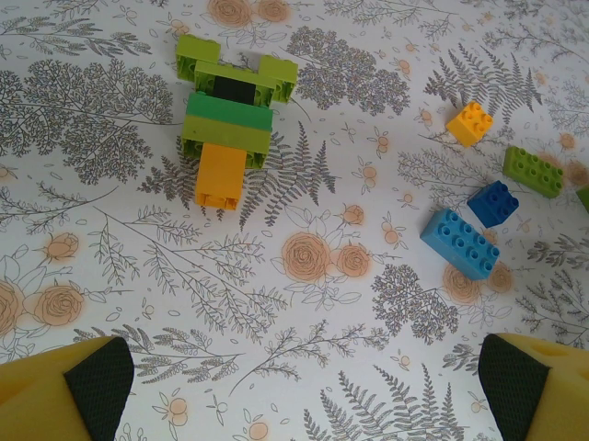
Tell me the width of the blue brick at (453, 238) in the real world. (Unit: cm) Roughly is fine. Leave out the unit.
4
Estimate the physical length of the blue brick at (453, 238) from the picture. (Unit: cm) Roughly is fine. Leave out the unit.
7
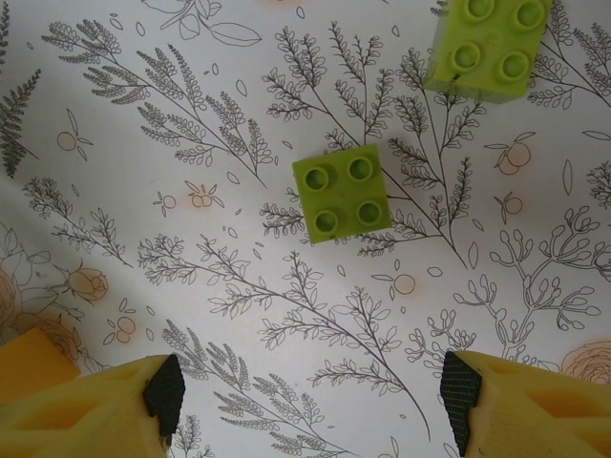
Tell me the width of the green toy block at (340, 185) in the real world. (Unit: cm) Roughly is fine. Leave out the unit.
3
